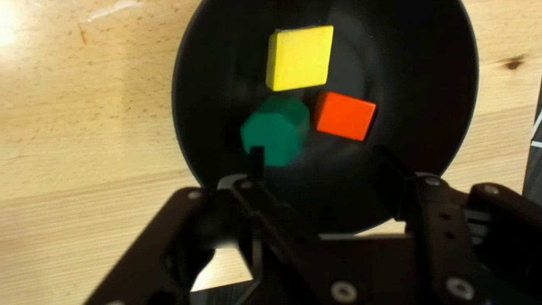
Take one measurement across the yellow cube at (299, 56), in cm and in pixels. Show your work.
Physical size ~ 3.4 cm
Endpoints: (296, 28), (303, 88)
Size in pixels = sqrt((303 - 296)**2 + (88 - 28)**2) = 60 px
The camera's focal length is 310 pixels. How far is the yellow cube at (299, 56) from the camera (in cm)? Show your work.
Depth = focal length * physical size / size in pixels = 310 * 3.4 / 60 = 17.6 cm
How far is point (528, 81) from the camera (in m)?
0.250
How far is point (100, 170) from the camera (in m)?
0.236
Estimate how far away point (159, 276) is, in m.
0.078
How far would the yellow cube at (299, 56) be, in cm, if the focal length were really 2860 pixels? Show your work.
Depth = focal length * physical size / size in pixels = 2860 * 3.4 / 60 = 162.1 cm
